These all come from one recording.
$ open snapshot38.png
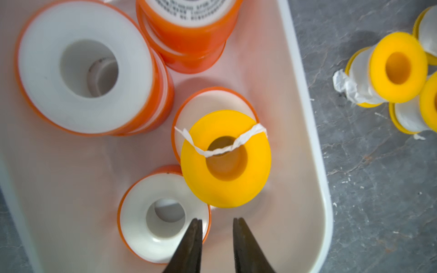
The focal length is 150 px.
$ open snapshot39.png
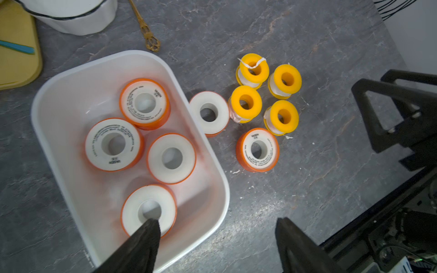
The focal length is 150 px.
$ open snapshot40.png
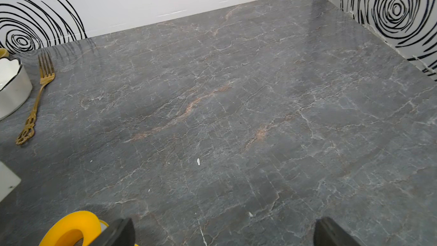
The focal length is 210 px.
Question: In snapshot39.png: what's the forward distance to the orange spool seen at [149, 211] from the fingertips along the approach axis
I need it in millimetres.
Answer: About 97 mm.

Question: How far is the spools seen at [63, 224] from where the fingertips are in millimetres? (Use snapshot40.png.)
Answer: Roughly 198 mm.

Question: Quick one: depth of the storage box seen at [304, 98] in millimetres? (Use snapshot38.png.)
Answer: 85 mm.

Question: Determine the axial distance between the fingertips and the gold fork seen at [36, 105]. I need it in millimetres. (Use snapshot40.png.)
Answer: Roughly 261 mm ahead of the tips.

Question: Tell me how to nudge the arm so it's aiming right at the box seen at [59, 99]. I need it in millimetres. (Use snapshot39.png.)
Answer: 197 mm to the left and 42 mm up to line up with the box seen at [59, 99].

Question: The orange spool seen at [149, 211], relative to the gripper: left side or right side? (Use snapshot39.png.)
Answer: Left!

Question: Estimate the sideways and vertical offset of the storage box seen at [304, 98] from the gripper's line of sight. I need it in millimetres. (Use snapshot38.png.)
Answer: You'd go 49 mm to the right and 67 mm up.

